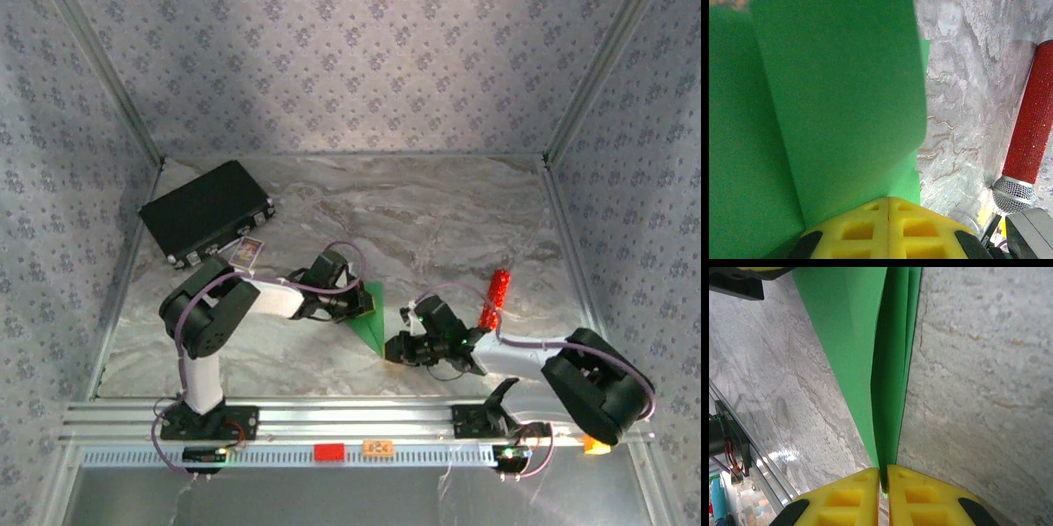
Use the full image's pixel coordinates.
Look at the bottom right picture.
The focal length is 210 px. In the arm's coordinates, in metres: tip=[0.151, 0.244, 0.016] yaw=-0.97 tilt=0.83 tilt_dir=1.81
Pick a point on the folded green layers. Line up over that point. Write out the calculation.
Folded green layers: pixel (892, 375)
Spot straight below the gripper: (890, 472)
Error right in the image ~ 0.007 m
Error up in the image ~ 0.045 m
Image right, in the arm's axes = (cos(yaw), sin(yaw)) = (cos(-0.97), sin(-0.97)) = (0.565, -0.825)
Image up, in the arm's axes = (-sin(yaw), cos(yaw)) = (0.825, 0.565)
Move = error right * image right + error up * image up = 0.007 * (0.565, -0.825) + 0.045 * (0.825, 0.565) = (0.041, 0.020) m
Target = tip + move = (0.151, 0.244) + (0.041, 0.020) = (0.192, 0.264) m
Length of the move = sqrt(0.041**2 + 0.020**2) = 0.046 m
Lined up to begin with (within 0.02 m)? 0.046 >= 0.02, so no
